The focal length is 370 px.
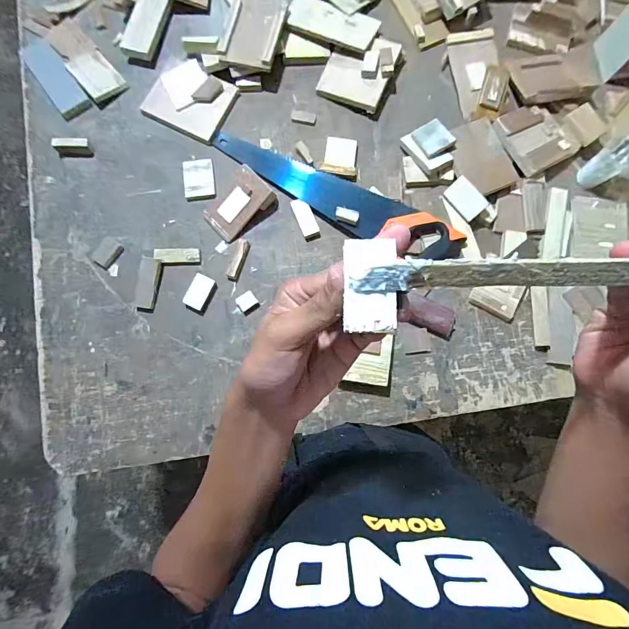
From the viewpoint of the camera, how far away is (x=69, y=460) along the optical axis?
26.47 inches

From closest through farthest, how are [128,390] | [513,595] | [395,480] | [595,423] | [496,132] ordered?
[513,595] < [595,423] < [395,480] < [128,390] < [496,132]

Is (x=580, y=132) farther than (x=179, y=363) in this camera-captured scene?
Yes

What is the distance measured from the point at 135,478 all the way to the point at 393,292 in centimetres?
163.1

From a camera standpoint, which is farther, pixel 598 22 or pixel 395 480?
pixel 598 22

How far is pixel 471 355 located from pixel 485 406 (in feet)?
0.327

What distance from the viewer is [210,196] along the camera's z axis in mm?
754

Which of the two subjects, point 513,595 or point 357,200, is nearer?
point 513,595

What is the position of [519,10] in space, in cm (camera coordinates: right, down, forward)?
(44.8, -66.0, 85.1)

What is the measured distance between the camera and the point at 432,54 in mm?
839

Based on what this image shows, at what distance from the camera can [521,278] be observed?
196 millimetres

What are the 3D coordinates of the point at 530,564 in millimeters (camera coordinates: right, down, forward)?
(146, 169, 241)

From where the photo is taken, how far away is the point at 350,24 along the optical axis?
2.690ft

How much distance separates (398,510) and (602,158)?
2.619ft

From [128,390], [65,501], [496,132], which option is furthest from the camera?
[65,501]

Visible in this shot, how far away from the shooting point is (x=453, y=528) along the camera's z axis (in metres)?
0.284

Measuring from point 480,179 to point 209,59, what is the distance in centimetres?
59.9

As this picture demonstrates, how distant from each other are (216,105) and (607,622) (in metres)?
0.914

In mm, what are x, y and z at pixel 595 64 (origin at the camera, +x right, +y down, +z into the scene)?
(619, -549, 855)

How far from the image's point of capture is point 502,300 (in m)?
0.725

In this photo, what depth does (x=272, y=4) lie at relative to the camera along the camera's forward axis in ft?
2.577

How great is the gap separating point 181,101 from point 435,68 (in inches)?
21.45

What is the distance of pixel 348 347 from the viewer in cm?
26.2
